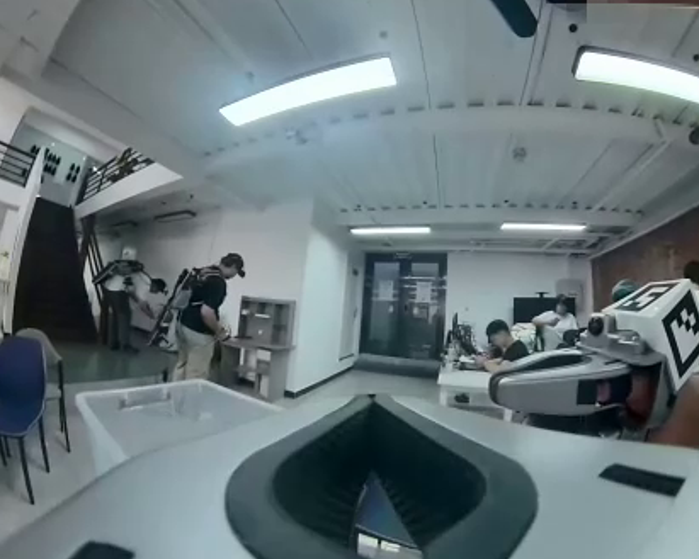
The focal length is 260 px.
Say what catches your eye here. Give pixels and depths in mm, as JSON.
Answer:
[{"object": "container", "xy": [172, 410], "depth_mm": 708}]

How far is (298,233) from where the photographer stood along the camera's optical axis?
3571 mm

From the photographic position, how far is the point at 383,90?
5.439 feet

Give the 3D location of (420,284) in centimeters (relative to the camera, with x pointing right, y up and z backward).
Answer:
(142.8, -11.0, -500.7)

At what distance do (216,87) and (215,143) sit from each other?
2.969 ft

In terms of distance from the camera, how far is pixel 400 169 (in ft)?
8.961

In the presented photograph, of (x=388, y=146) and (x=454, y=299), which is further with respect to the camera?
(x=454, y=299)

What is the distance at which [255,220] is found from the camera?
3879mm

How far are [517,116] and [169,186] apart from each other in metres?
4.035

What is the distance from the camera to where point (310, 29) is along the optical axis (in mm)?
1178

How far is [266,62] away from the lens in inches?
56.39

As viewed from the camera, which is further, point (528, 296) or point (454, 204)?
point (528, 296)

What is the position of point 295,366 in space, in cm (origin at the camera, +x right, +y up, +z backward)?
(-72.4, -115.1, -330.4)

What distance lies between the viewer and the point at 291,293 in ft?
11.421

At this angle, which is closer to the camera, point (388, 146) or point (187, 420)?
point (187, 420)

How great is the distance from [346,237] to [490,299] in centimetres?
297.5

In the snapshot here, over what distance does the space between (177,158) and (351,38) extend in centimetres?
237.0

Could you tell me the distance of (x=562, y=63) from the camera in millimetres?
1038
